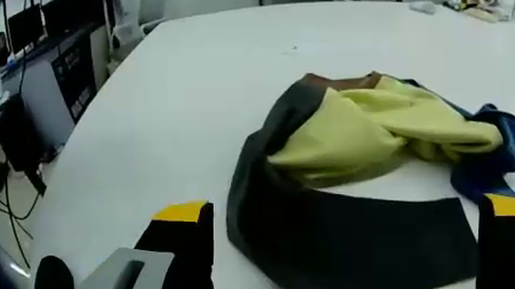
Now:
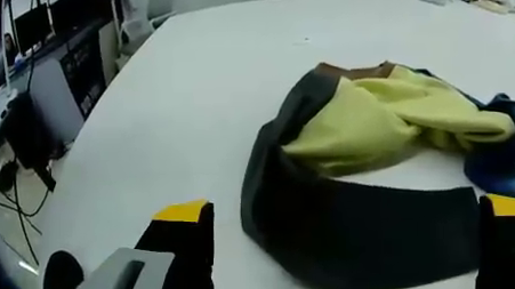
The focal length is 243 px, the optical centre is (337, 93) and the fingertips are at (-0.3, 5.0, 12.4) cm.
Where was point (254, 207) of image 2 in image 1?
[239, 217]
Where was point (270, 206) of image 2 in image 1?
[255, 217]
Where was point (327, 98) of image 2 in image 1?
[312, 109]
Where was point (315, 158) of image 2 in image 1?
[300, 169]
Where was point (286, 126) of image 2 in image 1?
[271, 137]
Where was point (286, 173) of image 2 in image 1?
[271, 183]
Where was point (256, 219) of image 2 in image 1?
[242, 230]
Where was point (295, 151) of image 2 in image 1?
[280, 162]
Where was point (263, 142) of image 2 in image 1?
[248, 152]
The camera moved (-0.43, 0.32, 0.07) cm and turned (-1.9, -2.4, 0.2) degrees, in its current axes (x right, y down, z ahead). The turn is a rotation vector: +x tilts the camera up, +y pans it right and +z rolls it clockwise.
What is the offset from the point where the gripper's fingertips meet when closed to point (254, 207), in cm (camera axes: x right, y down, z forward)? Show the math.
In image 1: (239, 217)
Lens distortion: too large to triangulate
Estimated depth ≈ 14.9 cm
Right of the camera ≈ -5.9 cm
Down from the camera ≈ 7.9 cm
Offset = (right, down, depth) − fingertips = (-5.9, 7.9, 14.9) − (-0.3, 5.0, 12.4) = (-5.6, 2.9, 2.5) cm
Between the fingers? no
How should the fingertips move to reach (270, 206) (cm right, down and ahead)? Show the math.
In image 1: (255, 217)
Lens distortion: too large to triangulate
Estimated depth ≈ 15.8 cm
Right of the camera ≈ -4.9 cm
Down from the camera ≈ 8.2 cm
Offset = (right, down, depth) − fingertips = (-4.9, 8.2, 15.8) − (-0.3, 5.0, 12.4) = (-4.6, 3.2, 3.4) cm
Between the fingers? no
